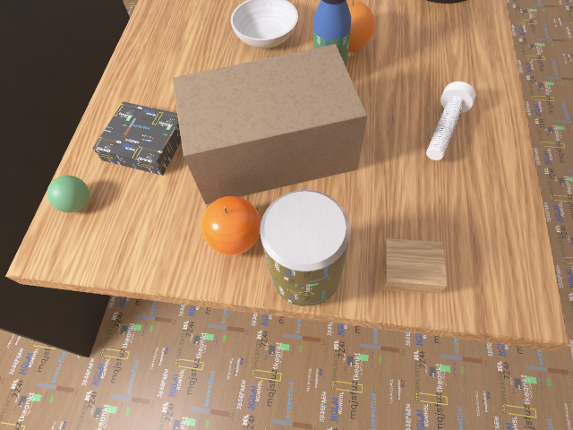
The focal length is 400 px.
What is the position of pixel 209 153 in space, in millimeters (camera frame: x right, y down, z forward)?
(-74, -60, 392)

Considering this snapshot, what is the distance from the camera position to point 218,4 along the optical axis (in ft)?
2.113

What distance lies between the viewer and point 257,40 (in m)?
0.552

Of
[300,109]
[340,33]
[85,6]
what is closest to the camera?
[300,109]

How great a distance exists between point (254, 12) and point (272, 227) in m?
0.420

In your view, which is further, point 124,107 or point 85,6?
point 85,6

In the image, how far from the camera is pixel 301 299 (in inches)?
15.04

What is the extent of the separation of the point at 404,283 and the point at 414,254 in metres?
0.031

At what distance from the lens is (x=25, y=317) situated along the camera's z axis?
32.75 inches

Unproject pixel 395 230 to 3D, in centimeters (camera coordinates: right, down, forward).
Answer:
(11.9, 1.7, 44.2)

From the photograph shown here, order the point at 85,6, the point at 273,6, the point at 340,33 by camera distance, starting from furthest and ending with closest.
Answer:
the point at 85,6 → the point at 273,6 → the point at 340,33

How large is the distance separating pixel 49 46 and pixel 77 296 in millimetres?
577

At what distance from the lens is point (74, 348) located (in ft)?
3.318

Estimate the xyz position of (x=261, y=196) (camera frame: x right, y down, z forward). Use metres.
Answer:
(-0.029, -0.021, 0.471)

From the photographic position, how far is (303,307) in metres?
0.407

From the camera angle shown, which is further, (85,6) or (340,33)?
(85,6)

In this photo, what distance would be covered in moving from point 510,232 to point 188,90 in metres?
0.376

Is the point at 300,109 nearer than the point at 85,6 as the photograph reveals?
Yes

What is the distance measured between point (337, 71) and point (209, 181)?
17.9 centimetres

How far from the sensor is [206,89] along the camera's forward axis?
0.425 metres

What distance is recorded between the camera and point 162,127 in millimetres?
493

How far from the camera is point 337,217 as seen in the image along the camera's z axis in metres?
0.329

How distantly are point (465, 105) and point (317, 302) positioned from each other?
309 millimetres
